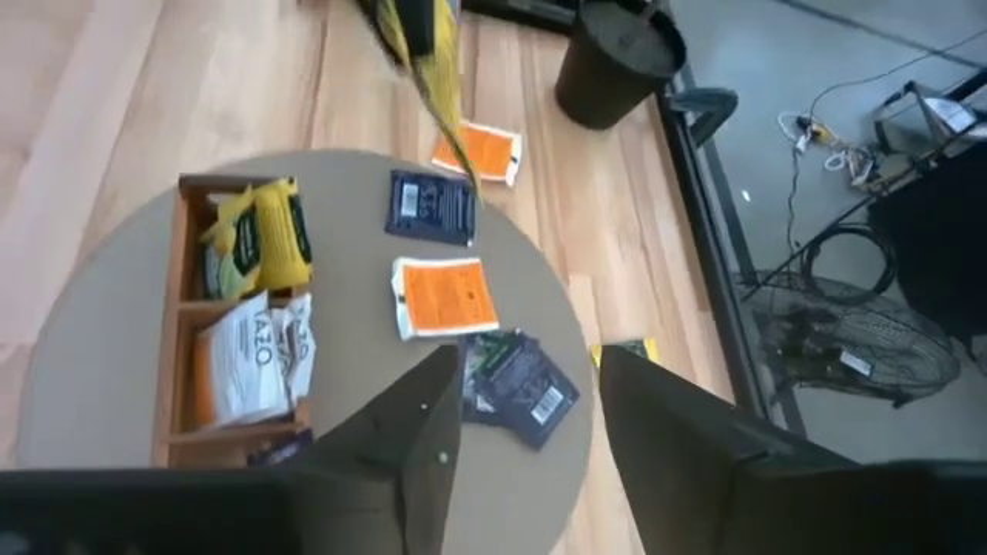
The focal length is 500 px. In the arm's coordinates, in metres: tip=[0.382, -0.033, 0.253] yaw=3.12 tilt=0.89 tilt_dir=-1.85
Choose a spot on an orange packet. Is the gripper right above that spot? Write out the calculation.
Orange packet: pixel (443, 293)
Where the gripper would land: (383, 486)
Error right in the image: about 0.032 m
Error up in the image: about 0.144 m
Image right, in the arm's axes = (cos(yaw), sin(yaw)) = (cos(3.12), sin(3.12)) = (-1.000, 0.022)
Image up, in the arm's axes = (-sin(yaw), cos(yaw)) = (-0.022, -1.000)
Move = error right * image right + error up * image up = 0.032 * (-1.000, 0.022) + 0.144 * (-0.022, -1.000) = (-0.035, -0.143) m
Goal = tip + move = (0.382, -0.033) + (-0.035, -0.143) = (0.347, -0.176) m
Length of the move = sqrt((-0.035)^2 + (-0.143)^2) = 0.147 m
Lined up (within 0.02 m)? 0.147 >= 0.02, so no
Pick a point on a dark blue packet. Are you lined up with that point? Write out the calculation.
Dark blue packet: pixel (429, 204)
Where the gripper would land: (383, 486)
Error right in the image: about 0.015 m
Error up in the image: about 0.226 m
Image right, in the arm's axes = (cos(yaw), sin(yaw)) = (cos(3.12), sin(3.12)) = (-1.000, 0.022)
Image up, in the arm's axes = (-sin(yaw), cos(yaw)) = (-0.022, -1.000)
Move = error right * image right + error up * image up = 0.015 * (-1.000, 0.022) + 0.226 * (-0.022, -1.000) = (-0.020, -0.226) m
Goal = tip + move = (0.382, -0.033) + (-0.020, -0.226) = (0.362, -0.259) m
Length of the move = sqrt((-0.020)^2 + (-0.226)^2) = 0.227 m
Lined up (within 0.02 m)? 0.227 >= 0.02, so no
